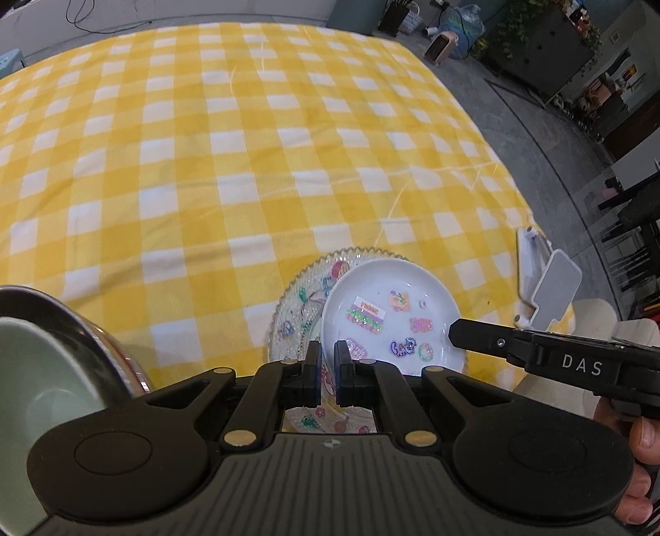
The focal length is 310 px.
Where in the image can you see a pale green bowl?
(37,371)

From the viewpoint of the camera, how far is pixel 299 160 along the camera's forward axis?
0.873 feet

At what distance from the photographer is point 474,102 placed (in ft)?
4.811

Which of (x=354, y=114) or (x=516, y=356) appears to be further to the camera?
(x=354, y=114)

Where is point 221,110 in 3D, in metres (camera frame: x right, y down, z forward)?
(-0.111, -0.163, 0.261)

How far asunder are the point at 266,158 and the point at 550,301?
12.82 inches

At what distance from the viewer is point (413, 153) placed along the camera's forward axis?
32.8 centimetres

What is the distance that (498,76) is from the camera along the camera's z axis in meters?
2.010

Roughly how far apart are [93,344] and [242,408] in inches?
2.34

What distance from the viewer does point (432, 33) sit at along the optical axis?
1659 millimetres

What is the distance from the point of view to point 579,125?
9.245ft

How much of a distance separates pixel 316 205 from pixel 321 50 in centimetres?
29.8

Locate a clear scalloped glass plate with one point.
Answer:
(300,305)

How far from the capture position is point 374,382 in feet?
0.335

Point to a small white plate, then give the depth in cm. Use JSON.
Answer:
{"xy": [392, 313], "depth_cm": 18.9}

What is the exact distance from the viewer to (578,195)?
1.657 m

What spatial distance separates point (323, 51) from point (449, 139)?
22.7 cm

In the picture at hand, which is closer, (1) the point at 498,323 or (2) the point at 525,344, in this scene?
(2) the point at 525,344

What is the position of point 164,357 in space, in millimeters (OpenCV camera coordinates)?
(-107, 52, 169)
